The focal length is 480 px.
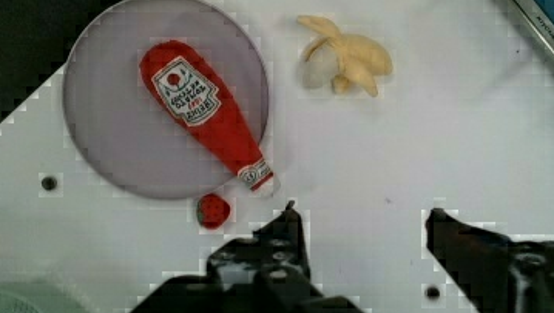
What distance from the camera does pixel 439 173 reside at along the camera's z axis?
57.3cm

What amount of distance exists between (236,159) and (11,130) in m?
0.263

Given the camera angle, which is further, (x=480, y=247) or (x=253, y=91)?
(x=253, y=91)

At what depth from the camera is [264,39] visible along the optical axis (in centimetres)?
56.6

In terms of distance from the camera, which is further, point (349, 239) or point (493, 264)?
point (349, 239)

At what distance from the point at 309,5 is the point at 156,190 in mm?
283

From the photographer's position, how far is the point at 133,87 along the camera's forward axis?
1.782ft

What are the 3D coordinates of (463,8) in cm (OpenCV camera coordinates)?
(22.1, -17.5, 56.1)

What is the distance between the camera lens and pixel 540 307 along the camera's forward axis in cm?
11.5

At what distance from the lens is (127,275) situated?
56.6 cm

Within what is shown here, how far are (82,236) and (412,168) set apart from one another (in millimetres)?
398

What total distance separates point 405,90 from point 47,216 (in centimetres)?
44.7

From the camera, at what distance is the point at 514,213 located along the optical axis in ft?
1.906

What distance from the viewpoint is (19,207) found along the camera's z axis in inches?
21.86

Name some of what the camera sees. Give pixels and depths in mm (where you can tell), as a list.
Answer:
- lilac-grey plate (108, 141)
- white table (371, 154): 569 mm
- ketchup (202, 114): 518 mm
- small red ball (213, 210): 561 mm
- peeled banana (344, 62): 550 mm

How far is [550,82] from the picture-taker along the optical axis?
0.575m

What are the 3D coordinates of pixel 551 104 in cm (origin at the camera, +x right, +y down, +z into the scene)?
(33.1, -6.3, 57.6)
